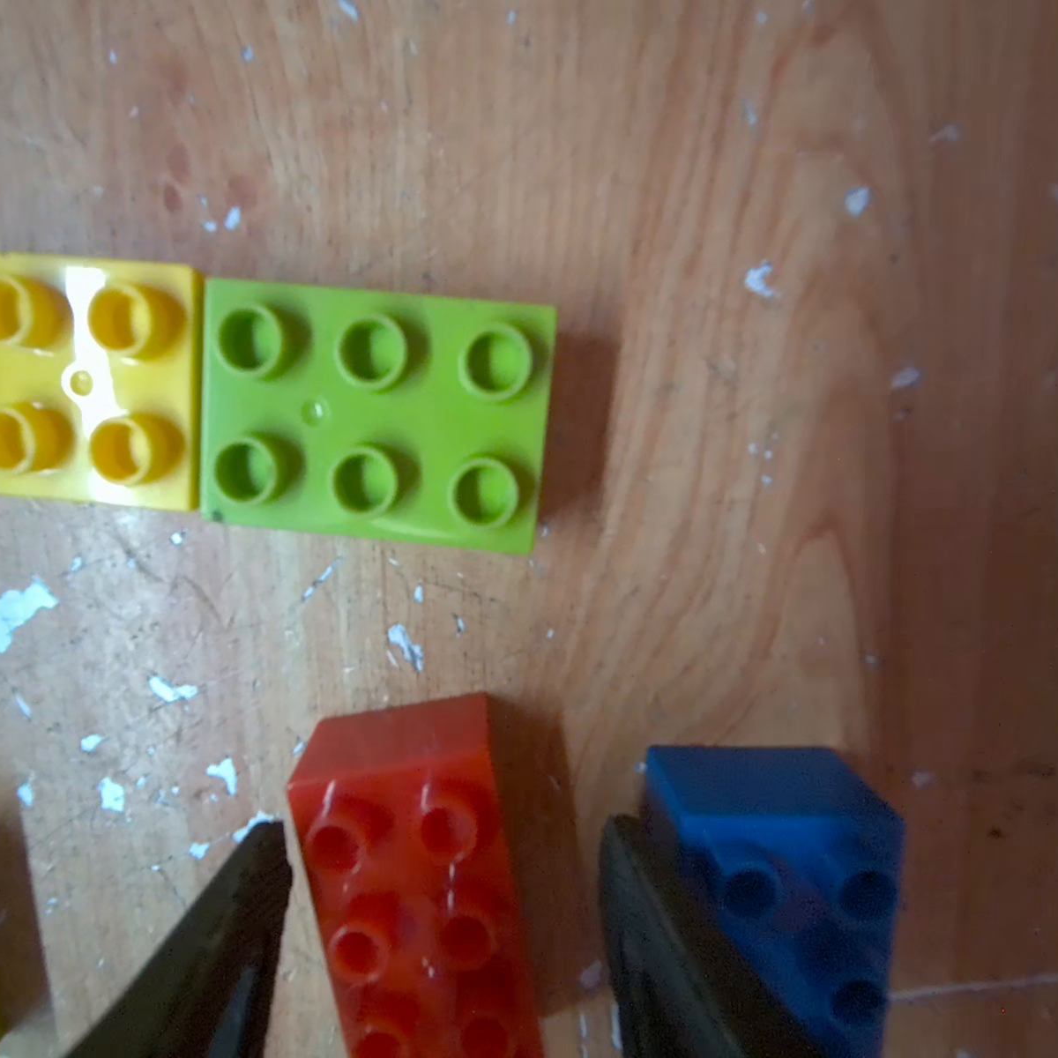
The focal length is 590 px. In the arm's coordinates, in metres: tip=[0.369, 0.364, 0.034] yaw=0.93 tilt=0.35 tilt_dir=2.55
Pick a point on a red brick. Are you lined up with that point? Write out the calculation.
Red brick: pixel (412, 880)
Going straight down, the gripper lands at: (449, 855)
Gap right in the image ≈ -0.006 m
Gap up in the image ≈ 0.001 m
Image right, in the arm's axes = (cos(yaw), sin(yaw)) = (cos(0.93), sin(0.93)) = (0.598, 0.802)
Image up, in the arm's axes = (-sin(yaw), cos(yaw)) = (-0.802, 0.598)
Move = gap right × image right + gap up × image up = -0.006 × (0.598, 0.802) + 0.001 × (-0.802, 0.598) = (-0.004, -0.004) m
Goal = tip + move = (0.369, 0.364) + (-0.004, -0.004) = (0.365, 0.360) m
Length of the move = √((-0.004)² + (-0.004)²) = 0.006 m
Lined up (within 0.02 m)? 0.006 < 0.02, so yes
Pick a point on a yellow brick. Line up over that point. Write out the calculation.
Yellow brick: pixel (27, 376)
Going straight down, the gripper lands at: (449, 855)
Gap right in the image ≈ -0.060 m
Gap up in the image ≈ 0.070 m
Image right, in the arm's axes = (cos(yaw), sin(yaw)) = (cos(0.93), sin(0.93)) = (0.598, 0.802)
Image up, in the arm's axes = (-sin(yaw), cos(yaw)) = (-0.802, 0.598)
Move = gap right × image right + gap up × image up = -0.060 × (0.598, 0.802) + 0.070 × (-0.802, 0.598) = (-0.092, -0.006) m
Goal = tip + move = (0.369, 0.364) + (-0.092, -0.006) = (0.277, 0.358) m
Length of the move = √((-0.092)² + (-0.006)²) = 0.092 m
Lined up before moving (within 0.02 m)? 0.092 ≥ 0.02, so no
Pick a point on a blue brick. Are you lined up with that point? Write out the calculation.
Blue brick: pixel (778, 823)
Going straight down, the gripper lands at: (449, 855)
Gap right in the image ≈ 0.049 m
Gap up in the image ≈ 0.010 m
Image right, in the arm's axes = (cos(yaw), sin(yaw)) = (cos(0.93), sin(0.93)) = (0.598, 0.802)
Image up, in the arm's axes = (-sin(yaw), cos(yaw)) = (-0.802, 0.598)
Move = gap right × image right + gap up × image up = 0.049 × (0.598, 0.802) + 0.010 × (-0.802, 0.598) = (0.021, 0.045) m
Goal = tip + move = (0.369, 0.364) + (0.021, 0.045) = (0.390, 0.409) m
Length of the move = √(0.021² + 0.045²) = 0.050 m
Lined up (within 0.02 m)? 0.050 ≥ 0.02, so no
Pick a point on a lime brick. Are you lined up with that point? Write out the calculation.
Lime brick: pixel (378, 413)
Going straight down, the gripper lands at: (449, 855)
Gap right in the image ≈ -0.010 m
Gap up in the image ≈ 0.066 m
Image right, in the arm's axes = (cos(yaw), sin(yaw)) = (cos(0.93), sin(0.93)) = (0.598, 0.802)
Image up, in the arm's axes = (-sin(yaw), cos(yaw)) = (-0.802, 0.598)
Move = gap right × image right + gap up × image up = -0.010 × (0.598, 0.802) + 0.066 × (-0.802, 0.598) = (-0.059, 0.031) m
Goal = tip + move = (0.369, 0.364) + (-0.059, 0.031) = (0.310, 0.395) m
Length of the move = √((-0.059)² + 0.031²) = 0.067 m
Lined up (within 0.02 m)? 0.067 ≥ 0.02, so no
